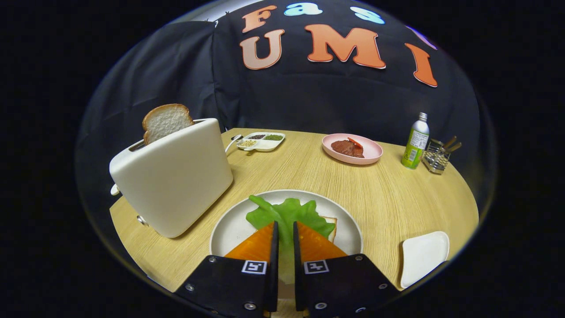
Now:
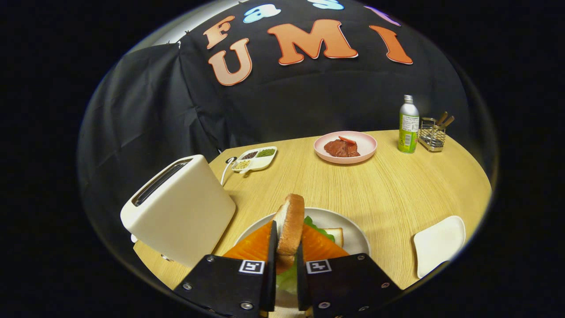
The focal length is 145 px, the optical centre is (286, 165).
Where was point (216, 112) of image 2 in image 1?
[233, 92]
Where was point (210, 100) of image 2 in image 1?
[231, 79]
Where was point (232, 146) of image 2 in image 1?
[240, 126]
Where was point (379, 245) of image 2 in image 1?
[369, 243]
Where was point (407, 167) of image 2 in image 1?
[406, 179]
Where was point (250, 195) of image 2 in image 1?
[249, 172]
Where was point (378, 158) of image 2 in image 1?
[381, 165]
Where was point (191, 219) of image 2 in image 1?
[186, 179]
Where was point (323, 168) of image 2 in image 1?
[327, 162]
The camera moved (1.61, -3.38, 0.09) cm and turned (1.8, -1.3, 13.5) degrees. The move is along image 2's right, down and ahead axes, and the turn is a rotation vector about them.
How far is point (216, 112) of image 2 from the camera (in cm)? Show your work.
In image 1: (233, 92)
Lens distortion: too large to triangulate
Depth ≈ 87.3 cm
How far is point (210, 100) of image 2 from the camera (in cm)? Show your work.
In image 1: (231, 79)
Lens distortion: too large to triangulate
Depth ≈ 80.6 cm
